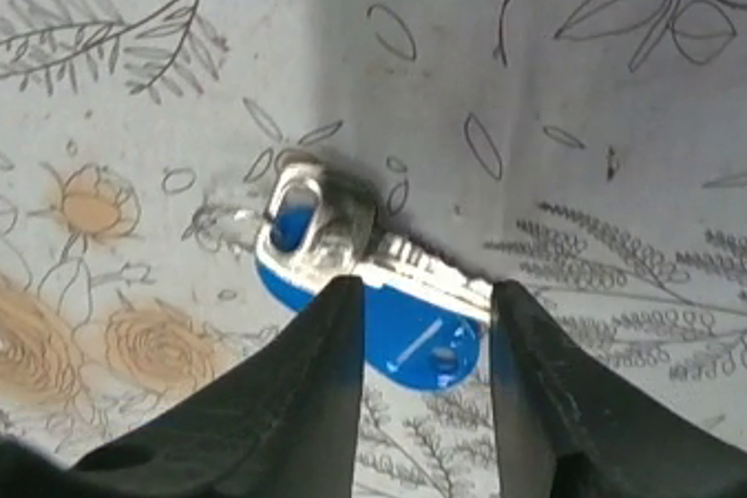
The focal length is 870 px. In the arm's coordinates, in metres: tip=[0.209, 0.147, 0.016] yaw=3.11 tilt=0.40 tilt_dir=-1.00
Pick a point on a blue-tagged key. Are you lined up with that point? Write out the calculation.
Blue-tagged key: pixel (425, 310)
Where the gripper would land: (439, 263)
Error right in the picture ≈ -0.002 m
Error up in the picture ≈ -0.010 m
Picture right, in the arm's axes = (cos(yaw), sin(yaw)) = (cos(3.11), sin(3.11)) = (-1.000, 0.032)
Picture up, in the arm's axes = (-sin(yaw), cos(yaw)) = (-0.032, -1.000)
Move = error right × picture right + error up × picture up = -0.002 × (-1.000, 0.032) + (-0.010) × (-0.032, -1.000) = (0.002, 0.010) m
Goal = tip + move = (0.209, 0.147) + (0.002, 0.010) = (0.211, 0.157) m
Distance to move = √(0.002² + 0.010²) = 0.010 m
Lined up (within 0.02 m)? 0.010 < 0.02, so yes
